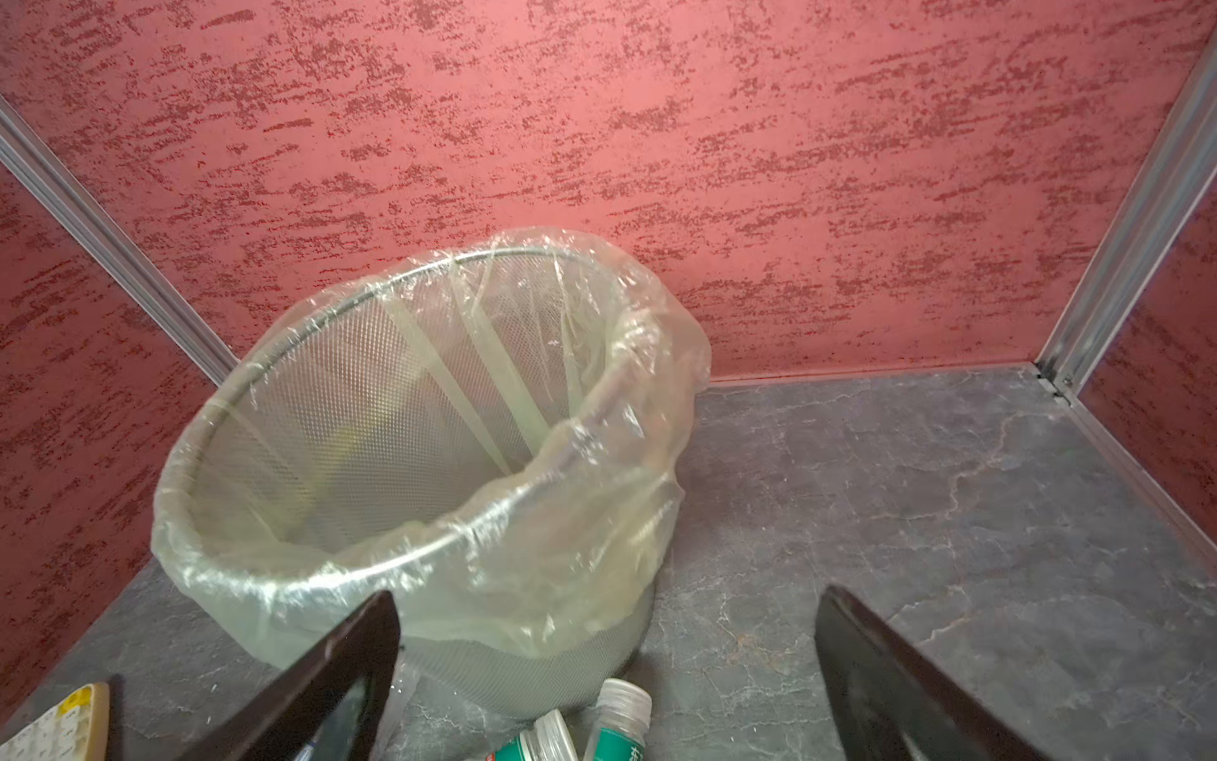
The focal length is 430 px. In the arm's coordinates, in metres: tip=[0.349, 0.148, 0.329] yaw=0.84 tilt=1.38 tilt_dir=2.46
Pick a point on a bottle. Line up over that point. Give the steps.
Bottle: pixel (623, 706)
Going straight down, the gripper lands: below the picture
Offset right in the picture ≈ -0.047 m
Offset up in the picture ≈ 0.060 m
Picture right, in the arm's axes = (cos(yaw), sin(yaw)) = (cos(0.84), sin(0.84)) = (0.667, 0.745)
Picture up, in the arm's axes = (-sin(yaw), cos(yaw)) = (-0.745, 0.667)
Move = offset right * picture right + offset up * picture up = -0.047 * (0.667, 0.745) + 0.060 * (-0.745, 0.667) = (-0.076, 0.005) m
Goal = tip + move = (0.349, 0.148) + (-0.076, 0.005) = (0.273, 0.153) m
Distance to move = sqrt((-0.076)^2 + 0.005^2) = 0.076 m
Lined up before moving (within 0.02 m)? 0.076 >= 0.02, so no
